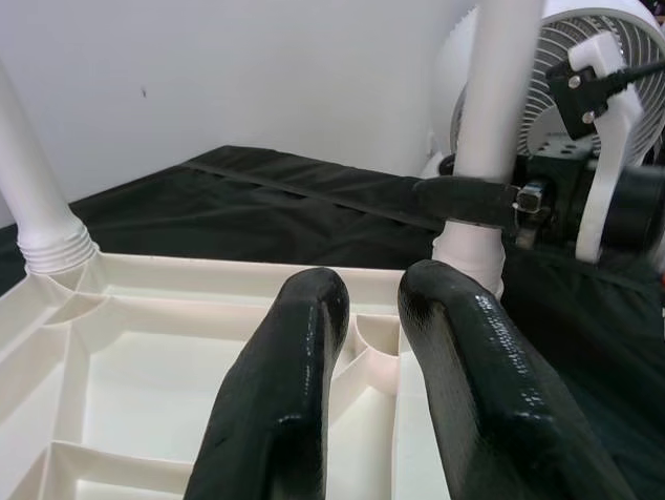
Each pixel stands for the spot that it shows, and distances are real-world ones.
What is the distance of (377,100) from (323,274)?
837 mm

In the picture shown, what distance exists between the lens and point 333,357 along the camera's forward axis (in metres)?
0.079

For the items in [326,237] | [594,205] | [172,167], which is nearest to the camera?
[594,205]

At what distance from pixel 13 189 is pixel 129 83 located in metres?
0.352

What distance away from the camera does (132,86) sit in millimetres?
562

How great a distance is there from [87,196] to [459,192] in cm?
48.7

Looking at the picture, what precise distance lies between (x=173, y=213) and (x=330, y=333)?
18.52 inches

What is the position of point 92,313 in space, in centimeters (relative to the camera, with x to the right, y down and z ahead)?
(-14.9, 3.9, 25.9)

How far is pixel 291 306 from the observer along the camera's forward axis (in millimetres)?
76

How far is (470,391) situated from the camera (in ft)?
0.198

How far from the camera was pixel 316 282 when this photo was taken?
88mm

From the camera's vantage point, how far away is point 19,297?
253 mm

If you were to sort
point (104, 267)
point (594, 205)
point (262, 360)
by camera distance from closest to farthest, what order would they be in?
point (262, 360)
point (594, 205)
point (104, 267)

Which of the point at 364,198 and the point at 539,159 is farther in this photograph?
the point at 364,198

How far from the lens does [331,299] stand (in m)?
0.085

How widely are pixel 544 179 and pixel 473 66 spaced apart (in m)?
0.077

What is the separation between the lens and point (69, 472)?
17.4 centimetres

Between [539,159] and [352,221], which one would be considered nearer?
[539,159]

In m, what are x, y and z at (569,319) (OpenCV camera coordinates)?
(0.185, 0.055, 0.328)

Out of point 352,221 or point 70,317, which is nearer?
point 70,317

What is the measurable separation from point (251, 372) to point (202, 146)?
67.8 centimetres

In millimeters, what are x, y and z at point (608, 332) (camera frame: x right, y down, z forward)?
(209, 63, 316)

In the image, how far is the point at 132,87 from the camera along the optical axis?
562 mm
